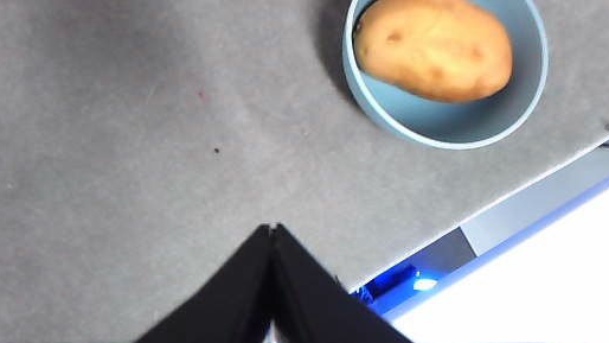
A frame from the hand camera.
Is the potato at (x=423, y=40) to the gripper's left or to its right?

My answer: right.

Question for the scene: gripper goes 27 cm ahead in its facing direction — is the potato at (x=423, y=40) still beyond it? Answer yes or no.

No.

